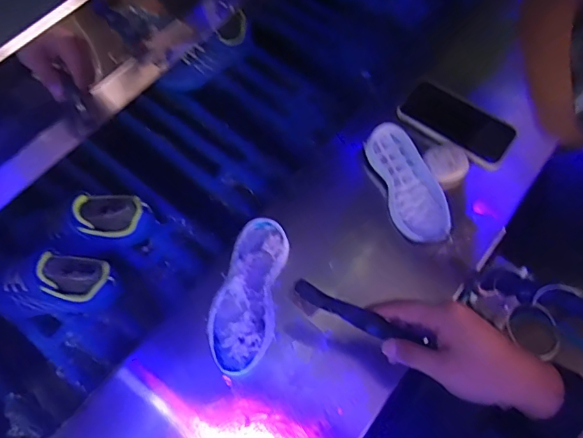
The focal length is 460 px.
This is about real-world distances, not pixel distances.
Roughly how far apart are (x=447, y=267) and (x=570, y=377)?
0.617 feet

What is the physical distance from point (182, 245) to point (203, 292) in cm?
6.8

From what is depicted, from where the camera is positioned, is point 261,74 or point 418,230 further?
point 261,74

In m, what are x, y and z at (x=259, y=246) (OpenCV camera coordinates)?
(-0.036, 0.032, 0.523)

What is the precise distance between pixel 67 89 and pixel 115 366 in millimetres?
337

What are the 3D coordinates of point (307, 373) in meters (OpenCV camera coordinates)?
(0.021, 0.199, 0.593)

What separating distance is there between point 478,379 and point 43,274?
1.477ft

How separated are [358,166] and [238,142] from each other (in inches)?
7.27

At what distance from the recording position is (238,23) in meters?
0.687

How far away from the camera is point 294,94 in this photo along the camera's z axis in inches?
28.36

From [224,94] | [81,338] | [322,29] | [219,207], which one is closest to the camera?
[81,338]

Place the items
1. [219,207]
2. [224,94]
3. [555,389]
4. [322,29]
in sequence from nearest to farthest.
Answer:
1. [555,389]
2. [219,207]
3. [224,94]
4. [322,29]

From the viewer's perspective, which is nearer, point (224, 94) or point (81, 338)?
point (81, 338)

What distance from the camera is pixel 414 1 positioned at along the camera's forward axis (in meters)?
0.807

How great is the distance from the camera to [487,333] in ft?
1.315

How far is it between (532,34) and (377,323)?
0.289 metres

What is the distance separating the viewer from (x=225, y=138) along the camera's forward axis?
68.4cm

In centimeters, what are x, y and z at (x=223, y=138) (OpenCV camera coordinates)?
(-10.1, -11.9, 68.4)

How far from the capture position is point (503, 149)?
2.034ft

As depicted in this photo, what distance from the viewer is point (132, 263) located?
585 mm

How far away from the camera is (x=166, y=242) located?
594mm

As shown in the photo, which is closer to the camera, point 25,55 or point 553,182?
point 25,55

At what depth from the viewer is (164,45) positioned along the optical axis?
68.8 cm
